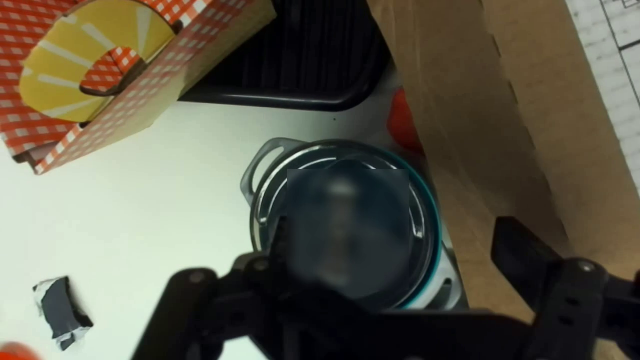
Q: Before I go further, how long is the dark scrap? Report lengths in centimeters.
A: It's about 7.4 cm long.
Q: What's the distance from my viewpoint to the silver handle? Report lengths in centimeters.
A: It's roughly 23.3 cm from the lens.
